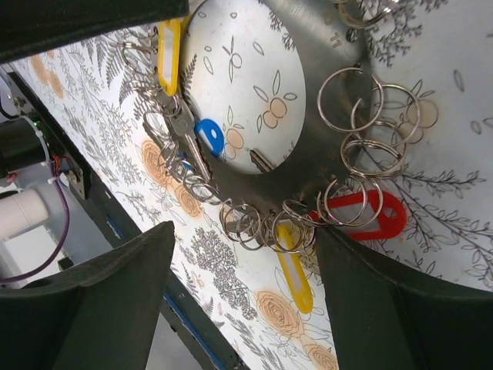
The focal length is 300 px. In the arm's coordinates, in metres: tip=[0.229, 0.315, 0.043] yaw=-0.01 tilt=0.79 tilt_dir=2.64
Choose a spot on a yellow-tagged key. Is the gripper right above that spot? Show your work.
Yellow-tagged key: at (170, 28)
Going straight down, the gripper lands at: (276, 204)
Gap right in the image: about -0.068 m
Gap up in the image: about 0.085 m
Image right, in the arm's axes = (cos(yaw), sin(yaw)) = (cos(-0.01), sin(-0.01)) = (1.000, -0.010)
Image up, in the arm's axes = (-sin(yaw), cos(yaw)) = (0.010, 1.000)
Move = gap right * image right + gap up * image up = -0.068 * (1.000, -0.010) + 0.085 * (0.010, 1.000) = (-0.067, 0.086) m
Goal = tip + move = (0.229, 0.315) + (-0.067, 0.086) = (0.162, 0.401) m
Length of the move = sqrt((-0.067)^2 + 0.086^2) = 0.109 m
Lined up (within 0.02 m)? 0.109 >= 0.02, so no
